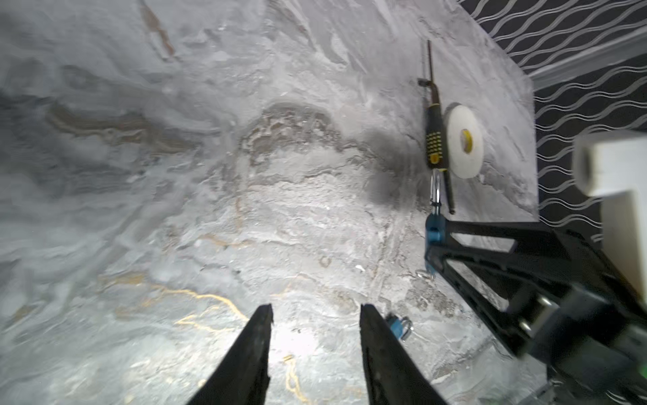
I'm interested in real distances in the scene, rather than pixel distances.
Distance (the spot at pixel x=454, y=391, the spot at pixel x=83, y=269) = 471 mm
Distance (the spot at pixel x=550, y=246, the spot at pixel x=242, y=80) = 279 mm
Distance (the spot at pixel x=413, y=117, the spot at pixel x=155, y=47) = 315 mm
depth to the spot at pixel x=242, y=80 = 211 mm
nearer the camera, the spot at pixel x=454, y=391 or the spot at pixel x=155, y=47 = The spot at pixel x=155, y=47
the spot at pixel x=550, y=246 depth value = 166 mm
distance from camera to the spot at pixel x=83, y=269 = 148 mm
